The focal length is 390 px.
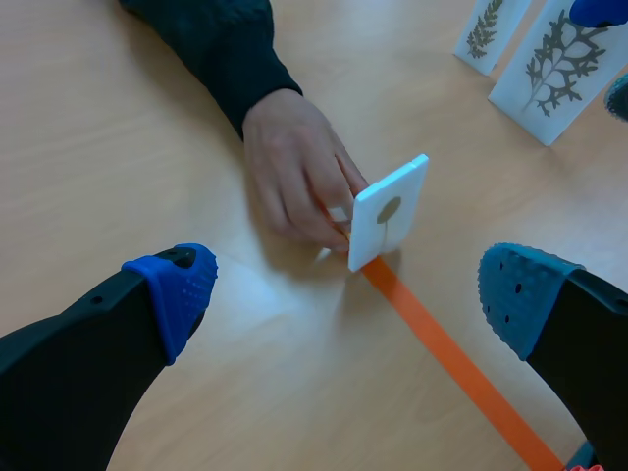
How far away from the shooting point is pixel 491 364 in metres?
0.267

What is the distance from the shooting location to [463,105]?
0.419 meters

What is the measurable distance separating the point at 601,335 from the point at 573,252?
0.302 meters

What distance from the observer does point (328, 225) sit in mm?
268

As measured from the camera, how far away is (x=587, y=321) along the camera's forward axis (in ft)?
0.259

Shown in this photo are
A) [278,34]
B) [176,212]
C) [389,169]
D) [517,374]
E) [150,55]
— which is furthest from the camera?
[278,34]

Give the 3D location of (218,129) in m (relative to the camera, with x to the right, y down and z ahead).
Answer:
(-0.091, -0.106, 0.355)

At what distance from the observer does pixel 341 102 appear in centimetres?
39.5

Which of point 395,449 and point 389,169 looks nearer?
point 395,449

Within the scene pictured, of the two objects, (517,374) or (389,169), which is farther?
(389,169)

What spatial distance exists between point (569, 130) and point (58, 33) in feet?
1.833

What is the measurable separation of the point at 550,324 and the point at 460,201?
0.272 m

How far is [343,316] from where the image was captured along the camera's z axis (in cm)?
27.4

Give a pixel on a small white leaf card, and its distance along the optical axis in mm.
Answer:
(388, 210), 245 mm

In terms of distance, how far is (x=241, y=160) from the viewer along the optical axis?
0.338 m

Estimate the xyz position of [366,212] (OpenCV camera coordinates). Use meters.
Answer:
(0.029, -0.018, 0.228)

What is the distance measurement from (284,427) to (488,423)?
0.131 meters

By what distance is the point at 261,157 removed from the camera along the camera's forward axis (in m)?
0.280
